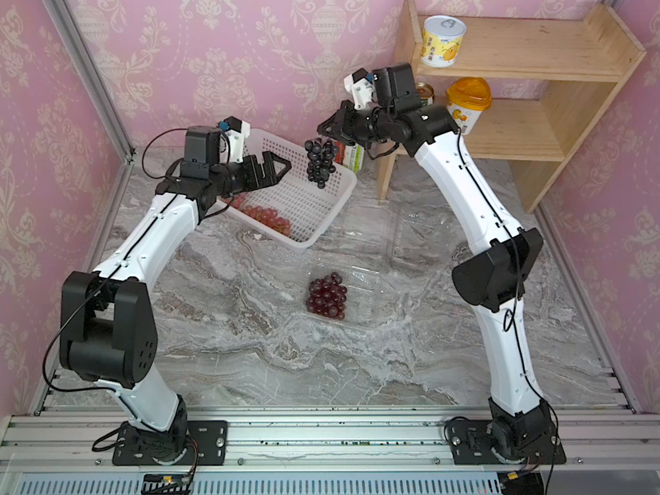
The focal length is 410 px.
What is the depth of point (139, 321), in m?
0.460
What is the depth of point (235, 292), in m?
0.945
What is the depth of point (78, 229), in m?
1.022
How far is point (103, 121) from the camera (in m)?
1.136
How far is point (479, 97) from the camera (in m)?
0.887
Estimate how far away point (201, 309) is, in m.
0.920
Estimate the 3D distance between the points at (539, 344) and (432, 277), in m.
0.250
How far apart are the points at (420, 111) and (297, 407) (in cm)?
60.9
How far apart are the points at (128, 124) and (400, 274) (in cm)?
86.5
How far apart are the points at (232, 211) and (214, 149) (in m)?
0.286
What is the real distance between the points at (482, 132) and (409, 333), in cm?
49.0
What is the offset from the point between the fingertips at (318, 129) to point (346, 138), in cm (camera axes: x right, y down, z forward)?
4.9, 2.8, -8.3
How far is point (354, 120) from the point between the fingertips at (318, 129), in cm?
11.1
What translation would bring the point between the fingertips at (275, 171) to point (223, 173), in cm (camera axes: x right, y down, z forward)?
-8.5, 0.9, -12.7
